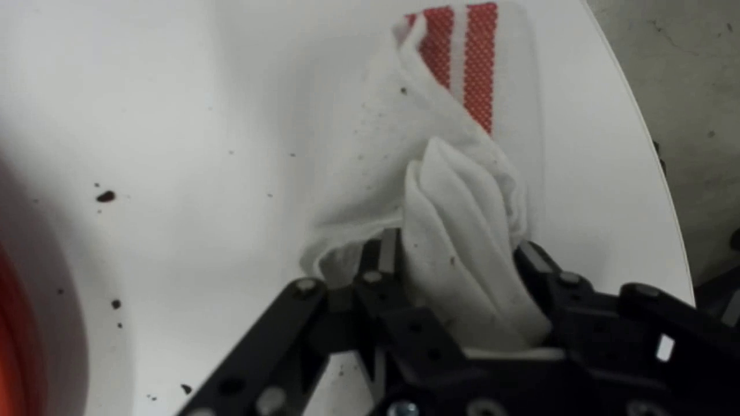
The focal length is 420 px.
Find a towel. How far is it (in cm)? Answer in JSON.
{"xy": [430, 181], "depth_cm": 14.1}
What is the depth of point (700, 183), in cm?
100.6
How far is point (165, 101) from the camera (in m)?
0.147
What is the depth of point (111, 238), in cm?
15.7
